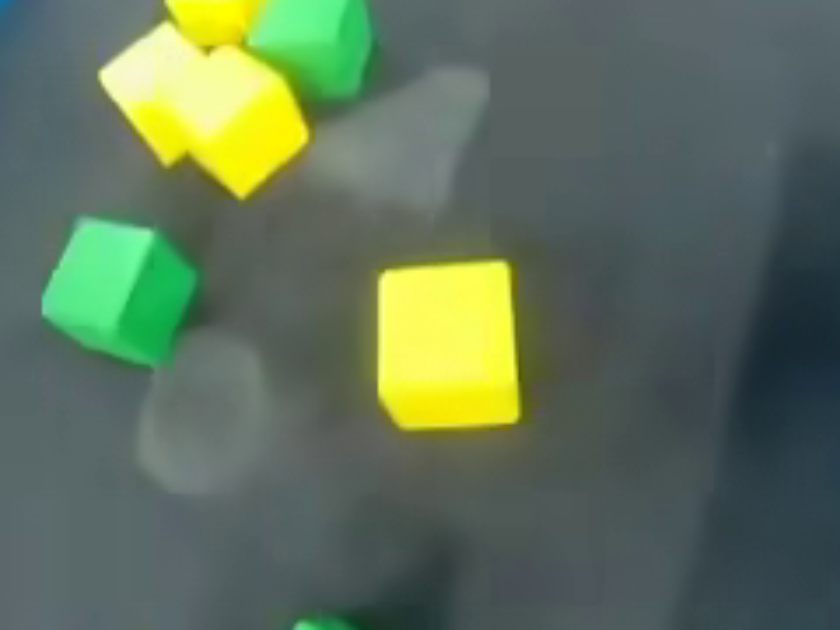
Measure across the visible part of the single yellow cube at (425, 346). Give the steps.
Real size ≈ 3.1 cm
Edge pixels: (374, 349), (514, 343)
Size in the image = √((514 - 374)² + (349 - 343)²) = 140 px
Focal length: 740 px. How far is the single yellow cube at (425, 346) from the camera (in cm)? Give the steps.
Depth = focal length × real size / size in the image = 740 × 3.1 / 140 = 16.4 cm
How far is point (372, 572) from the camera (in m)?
0.177
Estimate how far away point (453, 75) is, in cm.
22.1
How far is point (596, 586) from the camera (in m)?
0.169
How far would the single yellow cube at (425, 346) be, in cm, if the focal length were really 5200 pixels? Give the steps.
Depth = focal length × real size / size in the image = 5200 × 3.1 / 140 = 115.1 cm
